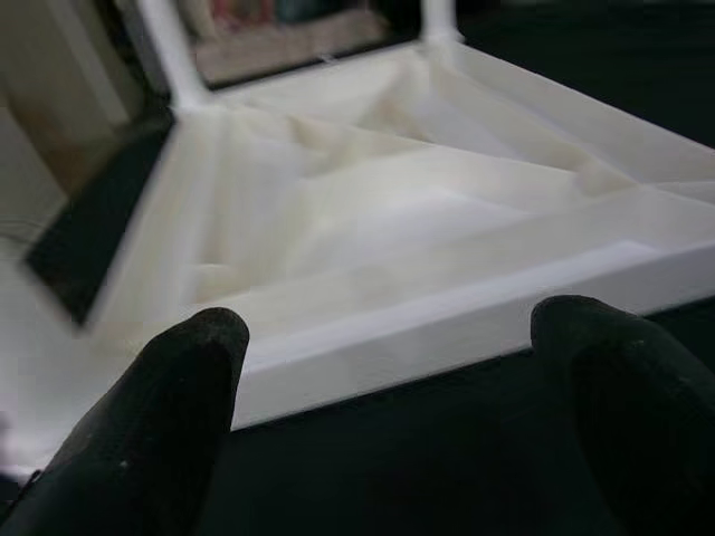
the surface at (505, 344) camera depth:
192 millimetres.
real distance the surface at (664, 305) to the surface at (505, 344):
73 millimetres.
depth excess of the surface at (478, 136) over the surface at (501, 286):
173 millimetres.
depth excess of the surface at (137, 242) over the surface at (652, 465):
190 millimetres.
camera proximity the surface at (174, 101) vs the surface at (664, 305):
The surface at (664, 305).
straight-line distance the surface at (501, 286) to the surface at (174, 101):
479 millimetres.
